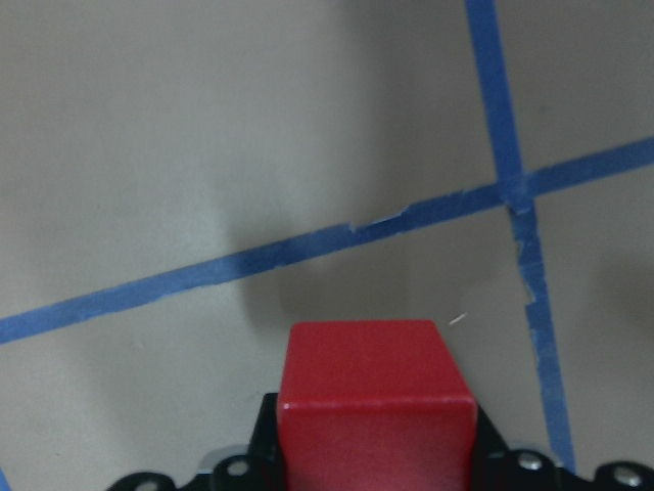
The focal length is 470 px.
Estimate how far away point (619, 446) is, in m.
0.205
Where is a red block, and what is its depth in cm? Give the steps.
Location: (378, 406)
Edge pixels: (278, 405), (475, 405)
Size in pixels = 475 − 278 = 197 px
Real size ≈ 5.1 cm
Distance = focal length × real size ÷ size in pixels = 470 × 5.1 ÷ 197 = 12.2 cm
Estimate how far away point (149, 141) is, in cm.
16.9
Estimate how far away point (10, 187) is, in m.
0.172
